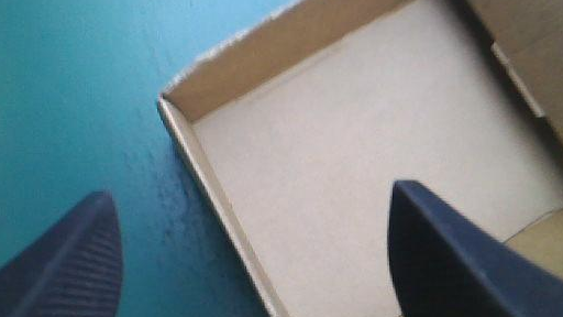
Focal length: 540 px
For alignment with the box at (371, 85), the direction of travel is right.
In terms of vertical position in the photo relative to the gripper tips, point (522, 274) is further down.
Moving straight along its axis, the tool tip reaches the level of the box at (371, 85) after 28.1 cm.
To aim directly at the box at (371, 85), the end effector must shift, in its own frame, down.
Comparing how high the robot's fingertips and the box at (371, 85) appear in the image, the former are lower.
